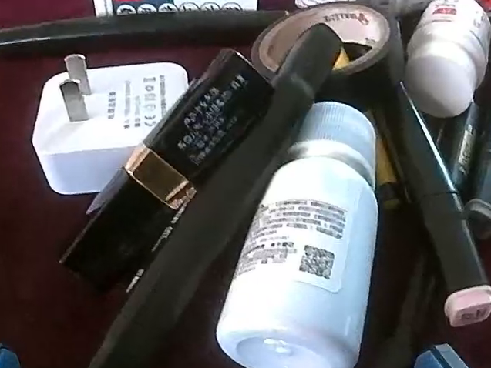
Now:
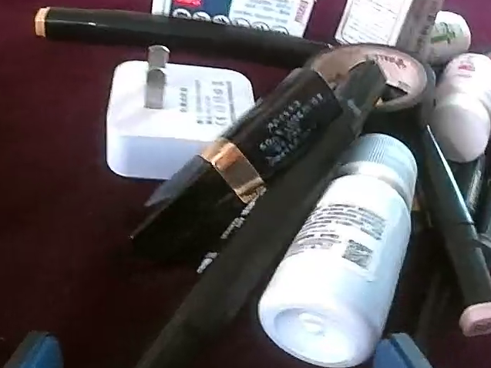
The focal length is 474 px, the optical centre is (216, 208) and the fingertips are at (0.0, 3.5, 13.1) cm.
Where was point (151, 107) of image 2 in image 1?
[76, 119]
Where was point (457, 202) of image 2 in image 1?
[437, 169]
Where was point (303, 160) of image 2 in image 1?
[235, 151]
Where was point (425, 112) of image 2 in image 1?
[396, 68]
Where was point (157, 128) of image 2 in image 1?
[85, 141]
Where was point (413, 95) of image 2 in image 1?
[376, 51]
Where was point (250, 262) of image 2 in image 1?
[179, 279]
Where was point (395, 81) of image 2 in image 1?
[361, 39]
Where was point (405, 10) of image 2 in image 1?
out of view
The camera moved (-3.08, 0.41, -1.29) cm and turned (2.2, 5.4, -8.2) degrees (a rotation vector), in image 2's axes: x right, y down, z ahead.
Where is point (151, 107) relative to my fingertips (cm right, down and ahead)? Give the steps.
Match in image 1: (76, 119)
Lens distortion: small
Without the rotation = (76, 119) rotated by (-2.2, -5.4, 8.2) degrees = (41, 112)
Disparity in x = 41 - 151 = -110 px
Pixels from centre = 41 - 216 = -175 px
Depth = (focal length · move right - pixels from centre · move ahead) / disparity = (474 · (-3.08) - (-175) · (-1.29)) / (-110) = (-1459.92 - 225.75) / (-110) = -1685.67 / (-110) = 15.3 cm
Right of the camera = (x - centre x) · depth / focal length = (151 - 216) · 15.3 / 474 = -2.1 cm
Down from the camera = (y - centre y) · depth / focal length = (107 - 208) · 15.3 / 474 = -3.3 cm
From the fingertips = (right, down, depth) - fingertips = (-2.1, -3.3, 15.3) - (0.0, 3.5, 13.1) = (-2.1, -6.8, 2.2) cm
Between the fingers? no
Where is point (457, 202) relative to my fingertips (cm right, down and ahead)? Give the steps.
Match in image 1: (437, 169)
Lens distortion: too large to triangulate
Estimated depth ≈ 15.5 cm
Right of the camera ≈ 8.7 cm
Down from the camera ≈ -0.2 cm
From the fingertips = (right, down, depth) - fingertips = (8.7, -0.2, 15.5) - (0.0, 3.5, 13.1) = (8.7, -3.7, 2.4) cm
Between the fingers? no
